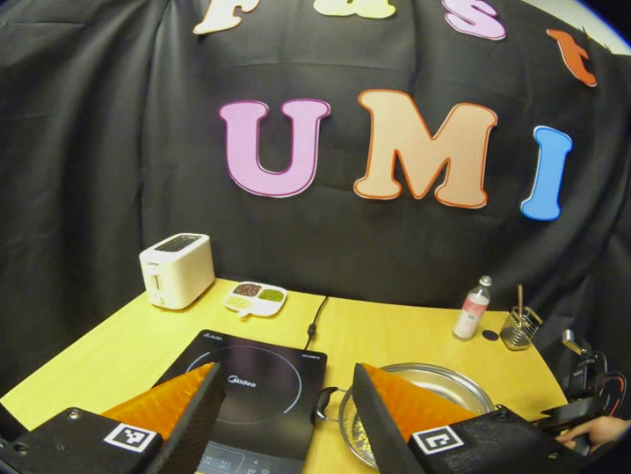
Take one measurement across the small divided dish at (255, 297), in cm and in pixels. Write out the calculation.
Physical span ≈ 17.0 cm
Opposite edges: (223, 299), (286, 299)
Apparent span = 286 - 223 = 63 px
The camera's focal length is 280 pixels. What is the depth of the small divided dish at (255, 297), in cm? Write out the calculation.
Distance from the camera = focal length × physical span / apparent span = 280 × 17.0 / 63 = 75.6 cm
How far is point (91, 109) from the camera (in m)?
0.589
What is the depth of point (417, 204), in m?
0.643
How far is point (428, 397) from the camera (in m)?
0.101
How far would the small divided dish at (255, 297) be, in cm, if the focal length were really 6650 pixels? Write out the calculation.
Distance from the camera = focal length × physical span / apparent span = 6650 × 17.0 / 63 = 1794.4 cm
